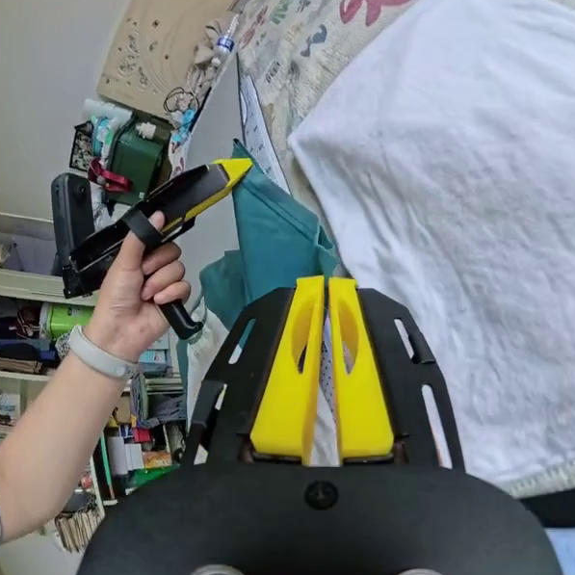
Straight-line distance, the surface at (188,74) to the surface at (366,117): 161.2 centimetres.
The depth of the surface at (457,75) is 14.8 centimetres.
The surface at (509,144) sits 12.4 centimetres from the camera.
